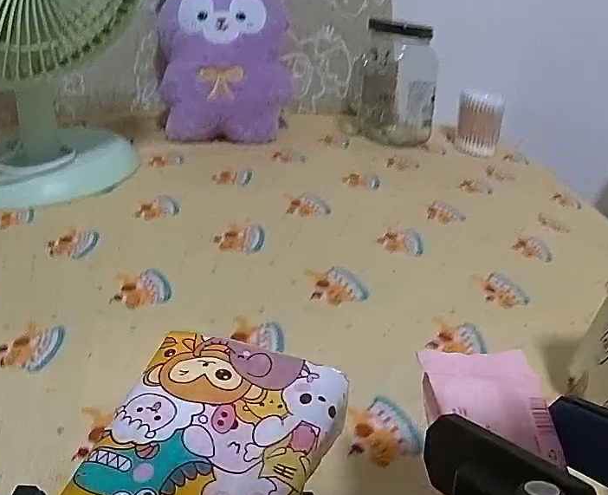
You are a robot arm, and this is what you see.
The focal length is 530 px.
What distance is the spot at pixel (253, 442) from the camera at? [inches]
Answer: It's about 4 in away.
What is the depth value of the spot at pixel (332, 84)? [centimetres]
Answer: About 66 cm.
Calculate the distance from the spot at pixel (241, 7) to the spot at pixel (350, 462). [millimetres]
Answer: Roughly 469 mm in a straight line.
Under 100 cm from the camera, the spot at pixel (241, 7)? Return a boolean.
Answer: true
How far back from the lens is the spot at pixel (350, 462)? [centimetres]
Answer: Roughly 21 cm from the viewpoint.
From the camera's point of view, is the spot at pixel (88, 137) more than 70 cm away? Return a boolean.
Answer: false
